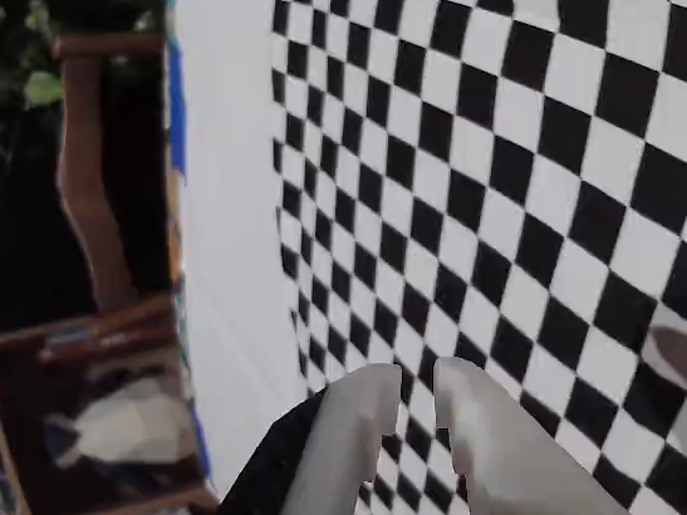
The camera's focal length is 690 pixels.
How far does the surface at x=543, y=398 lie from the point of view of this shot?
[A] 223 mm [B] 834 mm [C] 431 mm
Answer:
[A]
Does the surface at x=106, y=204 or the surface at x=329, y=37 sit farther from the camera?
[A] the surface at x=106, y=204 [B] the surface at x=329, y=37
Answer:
[A]
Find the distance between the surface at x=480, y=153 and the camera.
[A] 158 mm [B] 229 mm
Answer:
[B]
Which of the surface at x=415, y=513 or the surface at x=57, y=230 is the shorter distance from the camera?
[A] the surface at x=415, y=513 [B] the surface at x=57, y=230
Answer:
[A]
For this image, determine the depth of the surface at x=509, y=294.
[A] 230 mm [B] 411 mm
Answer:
[A]
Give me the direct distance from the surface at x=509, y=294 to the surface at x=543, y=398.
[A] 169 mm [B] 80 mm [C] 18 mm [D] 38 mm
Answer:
[D]
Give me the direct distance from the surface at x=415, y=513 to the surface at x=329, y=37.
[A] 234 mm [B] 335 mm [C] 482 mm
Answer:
[A]
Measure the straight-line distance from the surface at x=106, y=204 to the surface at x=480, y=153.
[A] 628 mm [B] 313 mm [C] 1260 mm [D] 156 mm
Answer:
[A]
